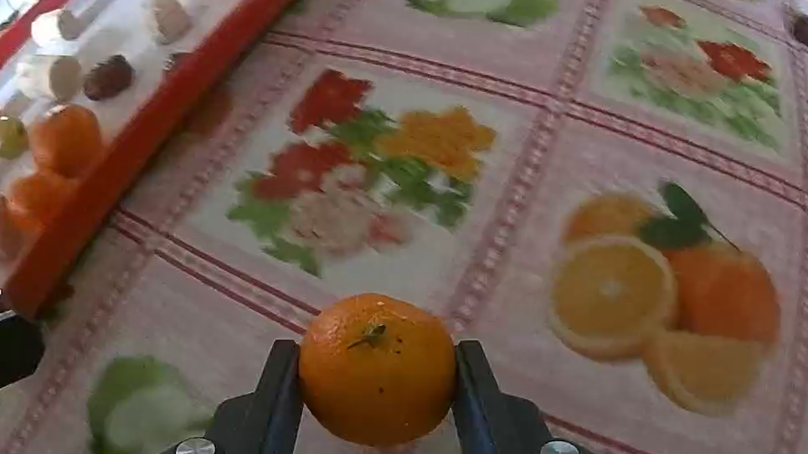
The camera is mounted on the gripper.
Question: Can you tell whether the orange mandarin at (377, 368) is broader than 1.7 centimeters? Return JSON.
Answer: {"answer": true}

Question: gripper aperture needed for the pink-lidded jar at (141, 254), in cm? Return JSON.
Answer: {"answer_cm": null}

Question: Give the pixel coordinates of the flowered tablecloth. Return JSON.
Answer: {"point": [668, 67]}

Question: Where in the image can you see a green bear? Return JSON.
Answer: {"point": null}

